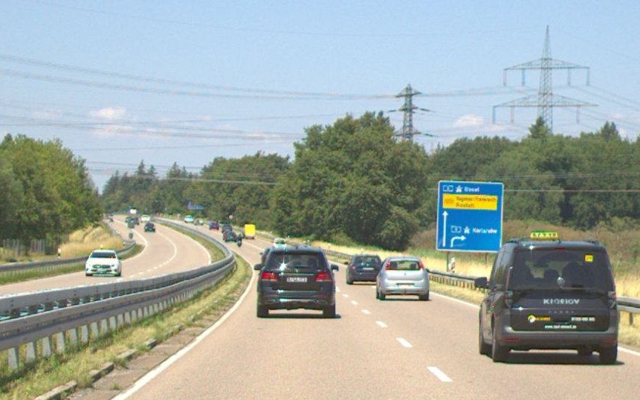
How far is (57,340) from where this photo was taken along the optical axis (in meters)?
33.0

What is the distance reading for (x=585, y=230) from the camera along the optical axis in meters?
37.6

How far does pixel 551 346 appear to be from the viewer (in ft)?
119

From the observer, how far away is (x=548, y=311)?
35.7m
